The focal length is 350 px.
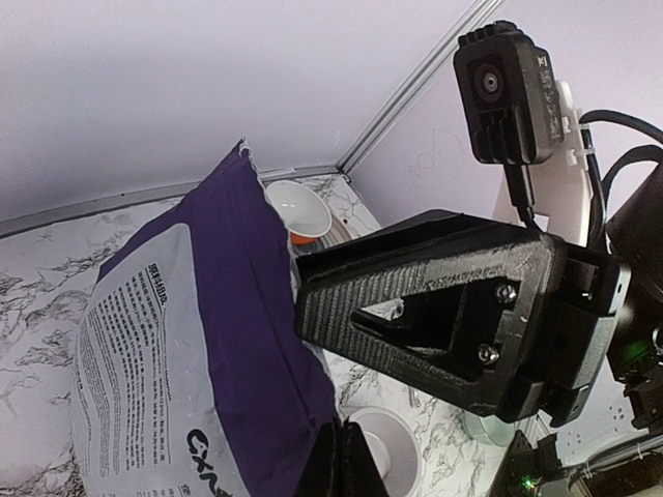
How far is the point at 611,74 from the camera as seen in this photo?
0.461 meters

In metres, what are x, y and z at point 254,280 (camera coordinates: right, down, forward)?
(-0.028, 0.008, 0.116)

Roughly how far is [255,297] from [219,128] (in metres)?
0.456

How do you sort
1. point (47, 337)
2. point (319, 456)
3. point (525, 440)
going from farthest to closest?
point (525, 440)
point (47, 337)
point (319, 456)

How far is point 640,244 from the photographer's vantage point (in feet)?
0.408

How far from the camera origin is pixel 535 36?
53.0cm

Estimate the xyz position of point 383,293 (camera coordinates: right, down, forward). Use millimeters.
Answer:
(12, 10, 94)

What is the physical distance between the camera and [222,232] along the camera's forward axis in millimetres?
128

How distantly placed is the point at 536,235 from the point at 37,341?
1.409 feet

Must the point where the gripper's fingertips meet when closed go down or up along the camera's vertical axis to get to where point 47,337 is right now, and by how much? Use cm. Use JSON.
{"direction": "down", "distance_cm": 3.4}

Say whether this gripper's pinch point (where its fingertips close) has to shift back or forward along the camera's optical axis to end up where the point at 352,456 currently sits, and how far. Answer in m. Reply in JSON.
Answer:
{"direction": "back", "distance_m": 0.021}

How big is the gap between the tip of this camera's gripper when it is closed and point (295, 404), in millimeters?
17

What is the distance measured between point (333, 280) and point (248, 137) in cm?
52.4

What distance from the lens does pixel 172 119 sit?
41.3 cm

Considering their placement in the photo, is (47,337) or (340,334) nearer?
(340,334)

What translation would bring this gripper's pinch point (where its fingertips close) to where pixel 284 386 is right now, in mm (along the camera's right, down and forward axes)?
(-17, -13, 9)

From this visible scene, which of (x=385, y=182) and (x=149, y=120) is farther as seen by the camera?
(x=385, y=182)

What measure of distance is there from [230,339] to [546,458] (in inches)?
25.46

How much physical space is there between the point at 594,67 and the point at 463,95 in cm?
63.4

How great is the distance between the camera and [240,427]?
106 millimetres

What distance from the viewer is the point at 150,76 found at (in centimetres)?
33.3

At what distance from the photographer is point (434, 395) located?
104 millimetres

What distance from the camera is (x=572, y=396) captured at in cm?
9.9

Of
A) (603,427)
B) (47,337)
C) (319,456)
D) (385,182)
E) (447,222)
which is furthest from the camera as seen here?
(385,182)

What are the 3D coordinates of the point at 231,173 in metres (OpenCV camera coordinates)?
(-0.043, -0.033, 0.133)

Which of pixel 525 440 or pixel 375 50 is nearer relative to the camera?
pixel 375 50

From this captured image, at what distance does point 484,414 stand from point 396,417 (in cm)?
35.5
